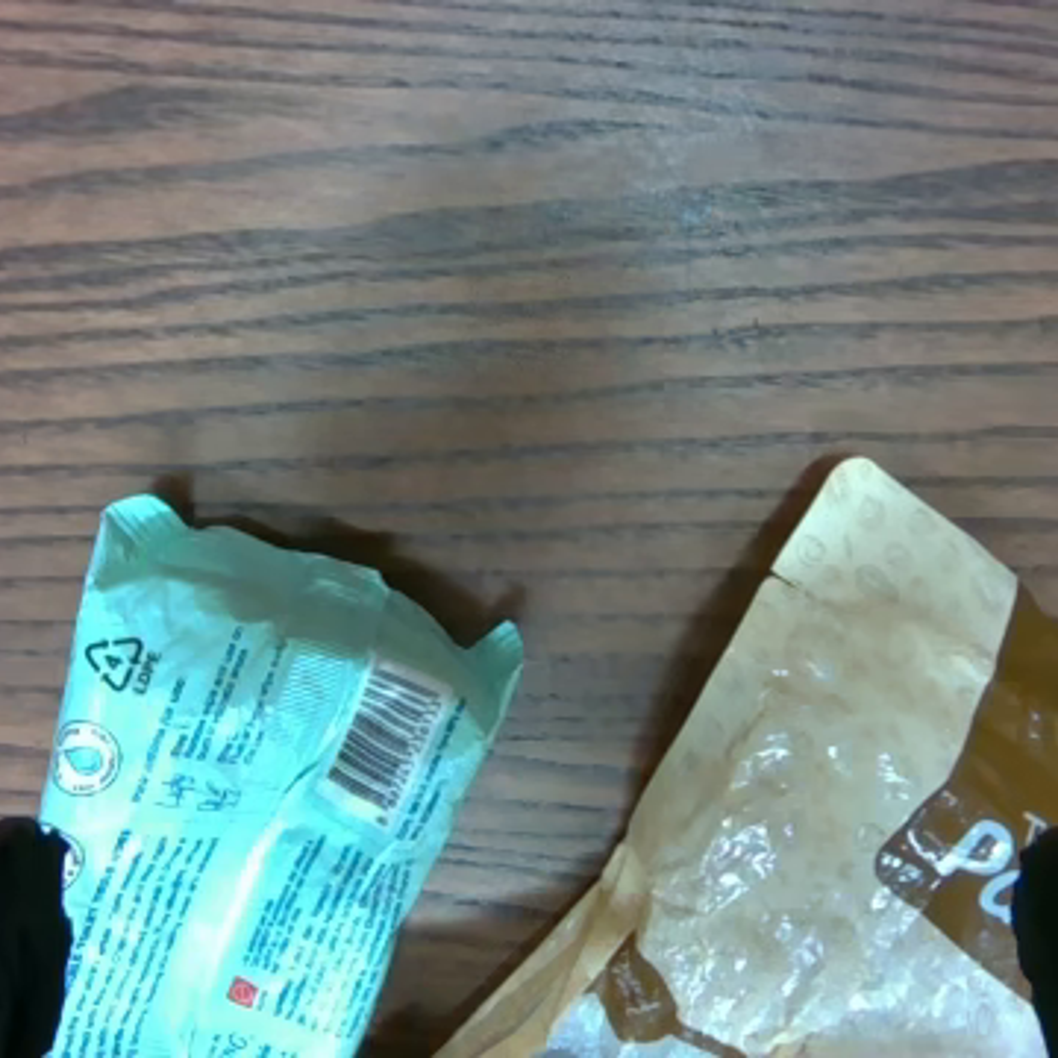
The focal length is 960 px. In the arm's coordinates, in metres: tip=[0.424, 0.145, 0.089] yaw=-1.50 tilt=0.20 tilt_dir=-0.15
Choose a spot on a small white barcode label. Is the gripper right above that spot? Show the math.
Small white barcode label: pixel (404, 700)
Going straight down, the gripper lands at: (541, 593)
Gap right in the image ~ -0.025 m
Gap up in the image ~ -0.013 m
Image right, in the arm's axes = (cos(yaw), sin(yaw)) = (cos(-1.50), sin(-1.50)) = (0.071, -0.997)
Image up, in the arm's axes = (-sin(yaw), cos(yaw)) = (0.997, 0.071)
Move = gap right * image right + gap up * image up = -0.025 * (0.071, -0.997) + (-0.013) * (0.997, 0.071) = (-0.015, 0.024) m
Target = tip + move = (0.424, 0.145) + (-0.015, 0.024) = (0.409, 0.169) m
Length of the move = sqrt((-0.015)**2 + 0.024**2) = 0.028 m
Lined up (within 0.02 m)? 0.028 >= 0.02, so no
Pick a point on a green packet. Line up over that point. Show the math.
Green packet: pixel (280, 706)
Going straight down, the gripper lands at: (541, 593)
Gap right in the image ~ -0.046 m
Gap up in the image ~ -0.014 m
Image right, in the arm's axes = (cos(yaw), sin(yaw)) = (cos(-1.50), sin(-1.50)) = (0.071, -0.997)
Image up, in the arm's axes = (-sin(yaw), cos(yaw)) = (0.997, 0.071)
Move = gap right * image right + gap up * image up = -0.046 * (0.071, -0.997) + (-0.014) * (0.997, 0.071) = (-0.017, 0.045) m
Target = tip + move = (0.424, 0.145) + (-0.017, 0.045) = (0.407, 0.190) m
Length of the move = sqrt((-0.017)**2 + 0.045**2) = 0.048 m
Lined up before the move (within 0.02 m)? 0.048 >= 0.02, so no
